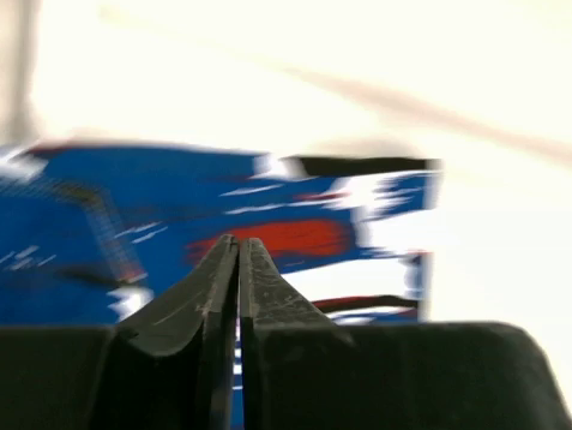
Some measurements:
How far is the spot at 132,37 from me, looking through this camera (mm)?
It's roughly 299 mm from the lens.
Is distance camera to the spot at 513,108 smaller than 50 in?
Yes.
